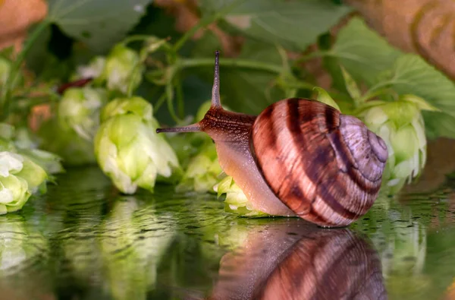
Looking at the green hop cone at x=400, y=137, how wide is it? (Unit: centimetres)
1.7 cm
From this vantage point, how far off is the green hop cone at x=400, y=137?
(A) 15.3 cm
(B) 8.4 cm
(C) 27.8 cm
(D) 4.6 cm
C
